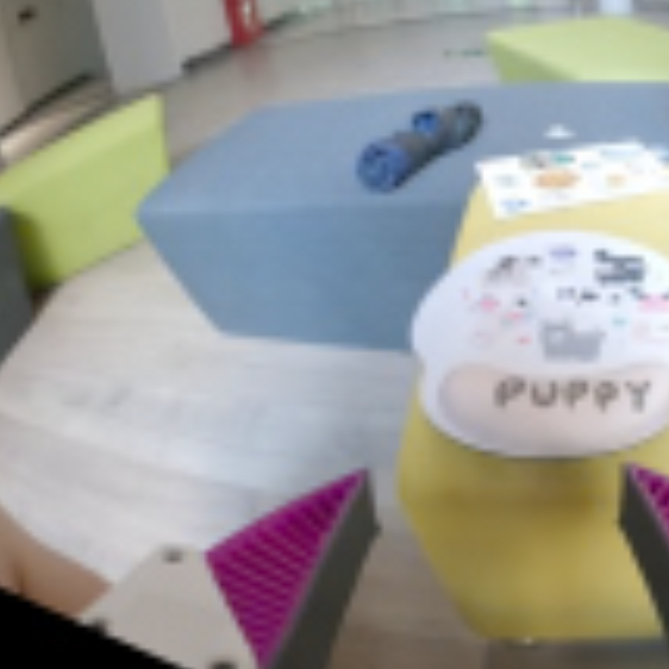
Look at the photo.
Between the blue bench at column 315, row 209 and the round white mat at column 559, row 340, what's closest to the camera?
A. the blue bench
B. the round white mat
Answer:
B
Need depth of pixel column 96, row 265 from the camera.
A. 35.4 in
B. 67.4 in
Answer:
B
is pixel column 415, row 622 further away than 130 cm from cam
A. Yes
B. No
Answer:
B
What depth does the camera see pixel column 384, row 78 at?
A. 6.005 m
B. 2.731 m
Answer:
B
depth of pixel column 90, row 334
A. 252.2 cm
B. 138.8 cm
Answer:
B
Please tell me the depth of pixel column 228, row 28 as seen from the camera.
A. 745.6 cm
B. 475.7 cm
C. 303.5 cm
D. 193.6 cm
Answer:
B
